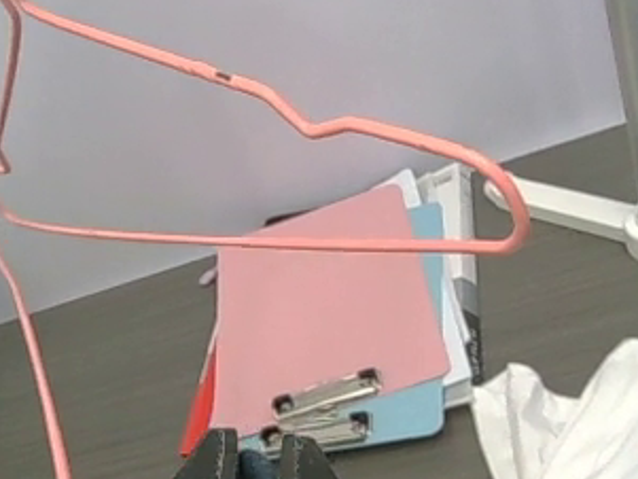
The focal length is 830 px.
depth of the spot at pixel <463, 272>
791 mm
How far does the spot at pixel <79, 393> lie from the point of view of this shot?
904 mm
What's the z-distance of the spot at pixel <590, 162> from the camera?
874 mm
When you look at this picture and think about how far things are from the camera, which would you say is nearer, the spot at pixel <615, 121> or the spot at pixel <289, 429>?
the spot at pixel <289, 429>
Give me the range from the camera to the spot at pixel <121, 376>.
897 mm
